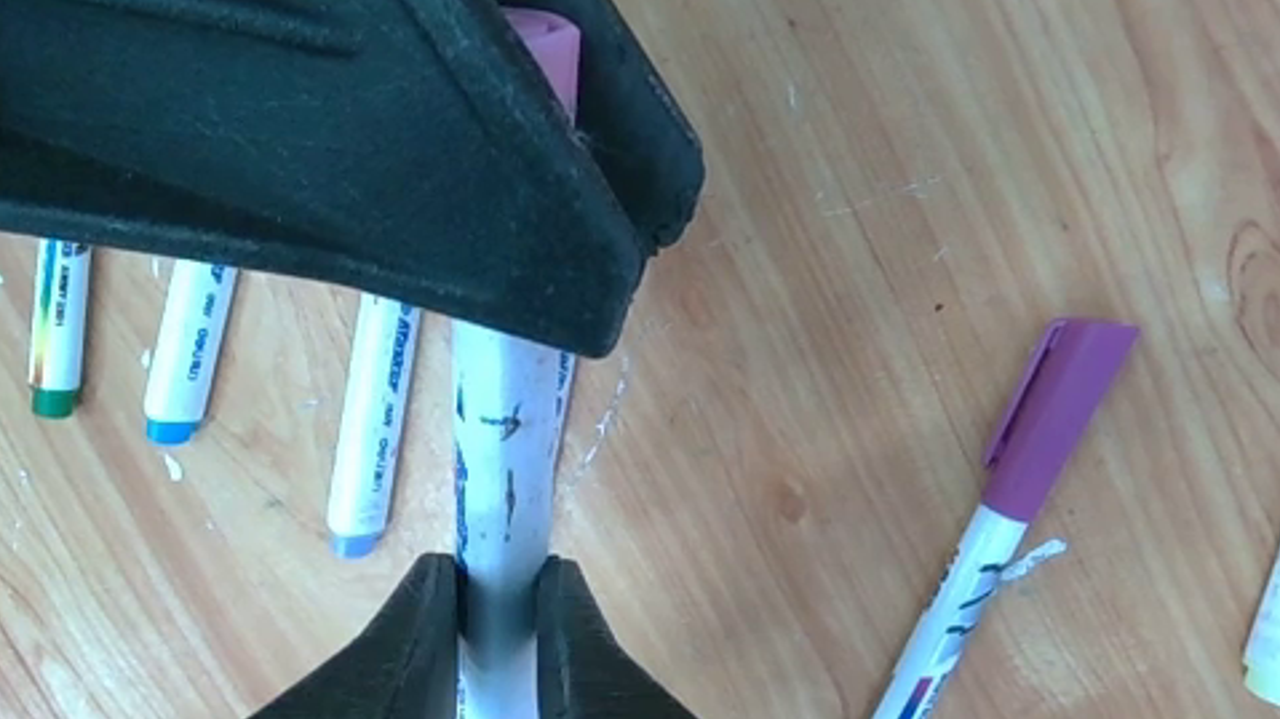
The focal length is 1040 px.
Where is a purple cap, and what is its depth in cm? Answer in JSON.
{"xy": [1078, 356], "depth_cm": 19.3}
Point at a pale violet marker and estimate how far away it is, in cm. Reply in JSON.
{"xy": [383, 343], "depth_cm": 21.6}
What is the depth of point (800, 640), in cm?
22.8
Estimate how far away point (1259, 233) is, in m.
0.190
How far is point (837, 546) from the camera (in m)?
0.221
